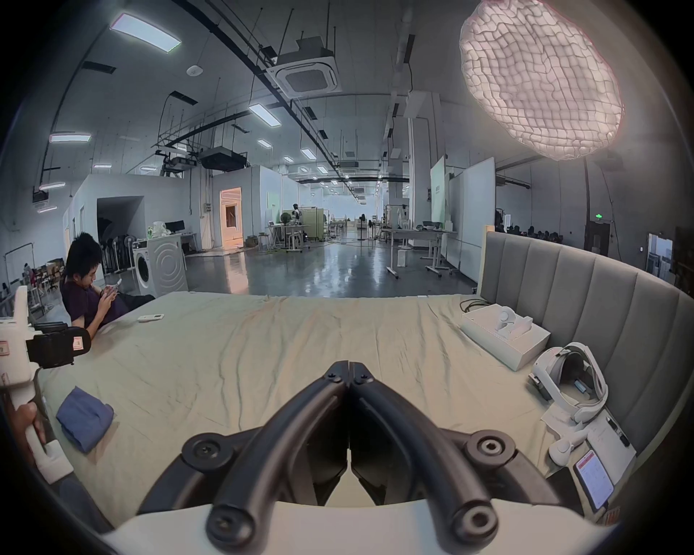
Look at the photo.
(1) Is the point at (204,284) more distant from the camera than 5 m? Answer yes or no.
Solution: no
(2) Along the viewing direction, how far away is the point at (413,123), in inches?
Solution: 191.3
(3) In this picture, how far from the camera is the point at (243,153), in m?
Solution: 6.224
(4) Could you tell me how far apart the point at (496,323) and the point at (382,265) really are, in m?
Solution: 3.503
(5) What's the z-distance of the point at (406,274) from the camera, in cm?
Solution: 337.1
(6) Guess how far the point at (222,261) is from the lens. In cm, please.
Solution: 489.4
